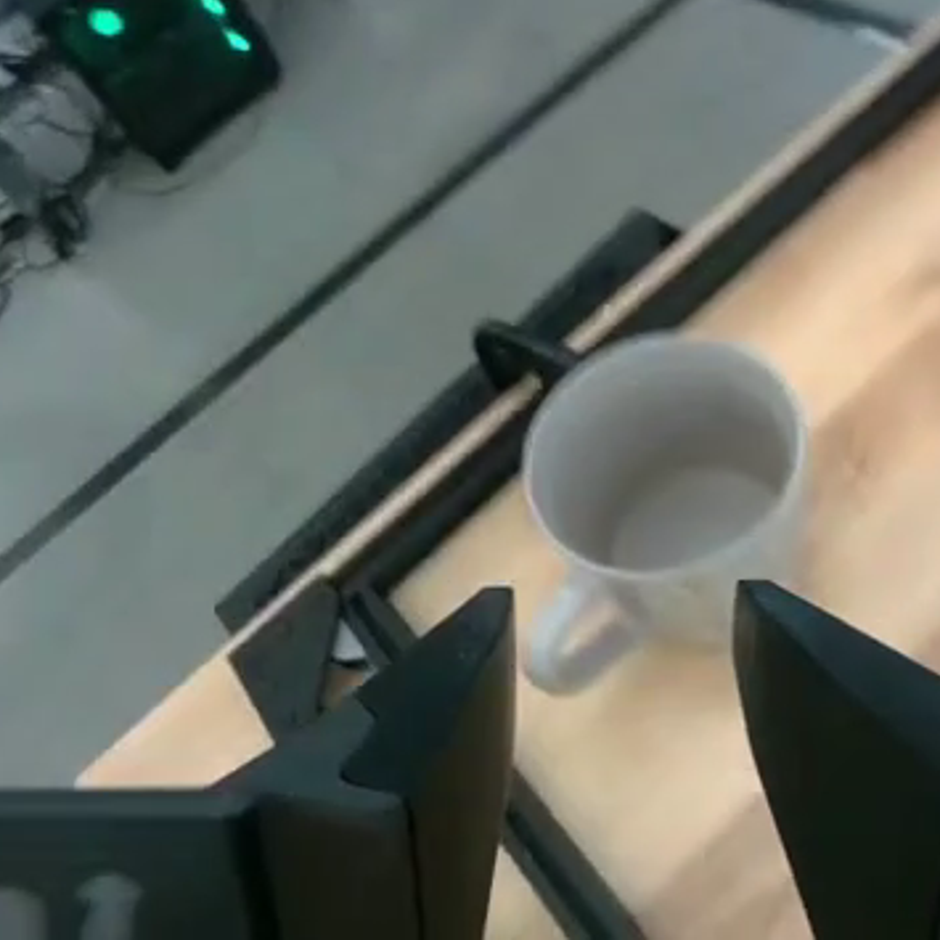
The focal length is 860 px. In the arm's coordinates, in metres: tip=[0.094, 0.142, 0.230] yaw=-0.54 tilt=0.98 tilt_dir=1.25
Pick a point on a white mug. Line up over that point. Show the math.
White mug: at (665, 467)
Where the gripper would land: (783, 897)
Error right in the image ≈ -0.025 m
Error up in the image ≈ 0.178 m
Image right, in the arm's axes = (cos(yaw), sin(yaw)) = (cos(-0.54), sin(-0.54)) = (0.858, -0.514)
Image up, in the arm's axes = (-sin(yaw), cos(yaw)) = (0.514, 0.858)
Move = error right · image right + error up · image up = -0.025 · (0.858, -0.514) + 0.178 · (0.514, 0.858) = (0.070, 0.166) m
New position = tip + move = (0.094, 0.142) + (0.070, 0.166) = (0.164, 0.308) m
Distance to move = √(0.070² + 0.166²) = 0.180 m
Lined up before the move (within 0.02 m)? 0.180 ≥ 0.02, so no
